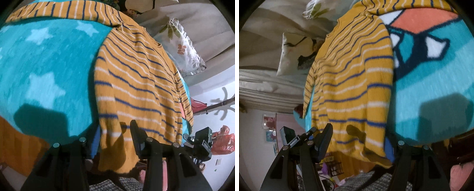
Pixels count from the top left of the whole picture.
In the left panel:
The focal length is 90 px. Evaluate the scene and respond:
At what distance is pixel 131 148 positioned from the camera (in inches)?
4.68

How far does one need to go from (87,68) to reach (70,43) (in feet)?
0.201

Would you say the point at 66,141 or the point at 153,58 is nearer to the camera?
the point at 66,141

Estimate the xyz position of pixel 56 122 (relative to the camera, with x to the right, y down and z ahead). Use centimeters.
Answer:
(-7.2, 2.9, 8.9)

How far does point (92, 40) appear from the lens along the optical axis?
151mm

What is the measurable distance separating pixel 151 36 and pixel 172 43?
0.415 feet

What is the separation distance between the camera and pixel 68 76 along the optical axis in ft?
0.365

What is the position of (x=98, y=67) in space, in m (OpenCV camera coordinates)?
(-0.026, -0.045, 0.125)

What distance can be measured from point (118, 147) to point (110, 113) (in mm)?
47

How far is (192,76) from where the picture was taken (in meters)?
0.546

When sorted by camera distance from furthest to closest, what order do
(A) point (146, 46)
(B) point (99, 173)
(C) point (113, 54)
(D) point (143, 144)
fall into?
(A) point (146, 46) > (C) point (113, 54) > (B) point (99, 173) > (D) point (143, 144)

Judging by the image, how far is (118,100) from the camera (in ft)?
0.467

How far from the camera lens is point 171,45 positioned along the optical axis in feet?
1.250

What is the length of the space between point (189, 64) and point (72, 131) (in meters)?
0.722

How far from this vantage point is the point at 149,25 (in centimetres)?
35.8

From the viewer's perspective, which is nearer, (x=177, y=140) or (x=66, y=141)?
(x=66, y=141)

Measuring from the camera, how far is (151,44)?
30.2 cm
